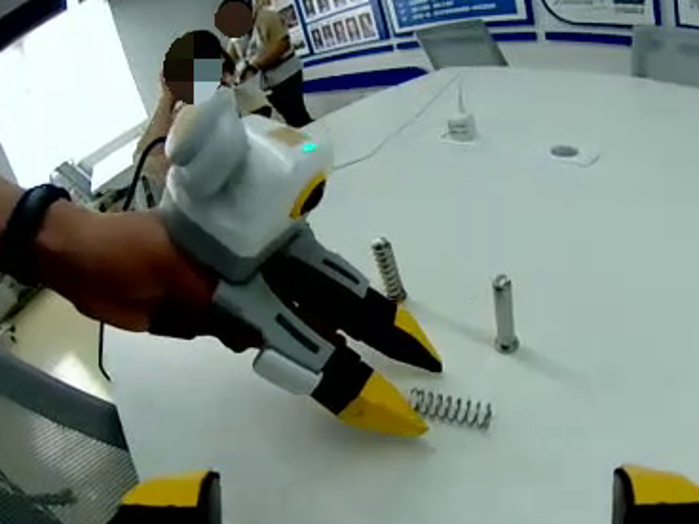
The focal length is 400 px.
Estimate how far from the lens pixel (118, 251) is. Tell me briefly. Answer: About 18.1 centimetres.
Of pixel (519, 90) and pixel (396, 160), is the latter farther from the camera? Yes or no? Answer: No
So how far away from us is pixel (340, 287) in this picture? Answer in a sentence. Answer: That's 23.2 centimetres.
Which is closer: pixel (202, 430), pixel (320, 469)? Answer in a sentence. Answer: That's pixel (320, 469).
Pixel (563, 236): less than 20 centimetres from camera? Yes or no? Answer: No
